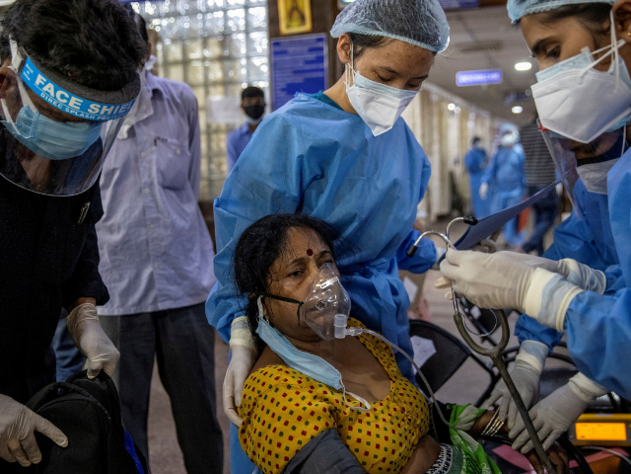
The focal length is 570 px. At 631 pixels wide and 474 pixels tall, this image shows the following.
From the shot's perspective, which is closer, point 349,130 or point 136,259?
point 349,130

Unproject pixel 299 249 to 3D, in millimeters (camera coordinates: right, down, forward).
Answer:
(-41, 31, 1447)

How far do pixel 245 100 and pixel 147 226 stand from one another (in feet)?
6.35

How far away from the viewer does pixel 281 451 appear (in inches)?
47.2

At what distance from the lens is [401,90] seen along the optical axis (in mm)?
1512

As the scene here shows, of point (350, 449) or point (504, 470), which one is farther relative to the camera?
point (504, 470)

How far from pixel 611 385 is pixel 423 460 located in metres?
0.56

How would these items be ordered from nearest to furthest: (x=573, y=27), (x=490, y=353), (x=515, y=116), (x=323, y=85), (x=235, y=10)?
(x=573, y=27), (x=490, y=353), (x=323, y=85), (x=235, y=10), (x=515, y=116)

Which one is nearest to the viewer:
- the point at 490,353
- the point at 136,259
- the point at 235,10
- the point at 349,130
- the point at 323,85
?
the point at 490,353

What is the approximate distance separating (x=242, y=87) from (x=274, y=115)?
9.93ft

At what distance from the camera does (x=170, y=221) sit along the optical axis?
210 centimetres

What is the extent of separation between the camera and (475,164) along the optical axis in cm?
1024

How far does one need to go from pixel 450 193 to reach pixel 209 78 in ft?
31.7

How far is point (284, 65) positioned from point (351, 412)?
2.78 m

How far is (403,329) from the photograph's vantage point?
1.68 meters

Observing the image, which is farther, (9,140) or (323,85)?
(323,85)

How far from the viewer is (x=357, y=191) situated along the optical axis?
1517mm

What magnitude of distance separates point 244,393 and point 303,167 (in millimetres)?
572

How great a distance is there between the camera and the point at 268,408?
4.13ft

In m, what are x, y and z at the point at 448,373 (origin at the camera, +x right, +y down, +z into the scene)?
(0.44, 0.46, 1.93)

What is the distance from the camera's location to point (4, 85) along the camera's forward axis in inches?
42.8

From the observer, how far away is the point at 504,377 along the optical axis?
1228mm

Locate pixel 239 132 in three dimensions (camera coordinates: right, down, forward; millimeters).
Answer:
(-527, -717, 3937)
